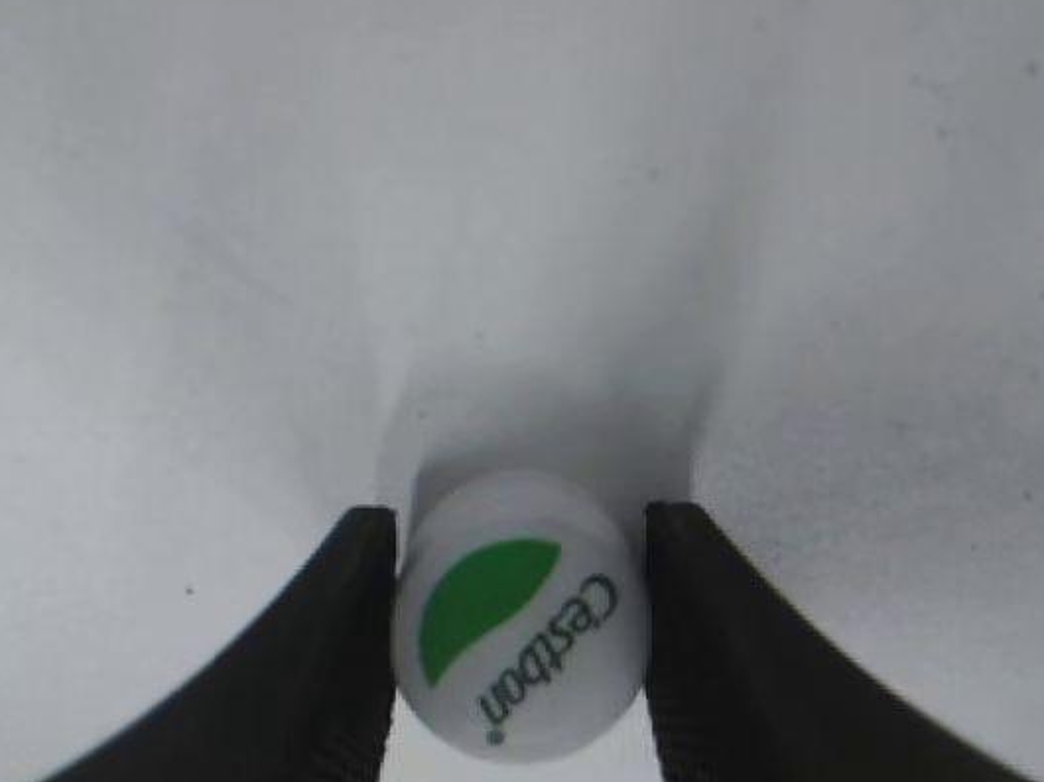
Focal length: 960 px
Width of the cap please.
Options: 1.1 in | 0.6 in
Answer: 1.1 in
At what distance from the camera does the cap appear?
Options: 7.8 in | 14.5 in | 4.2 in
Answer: 4.2 in
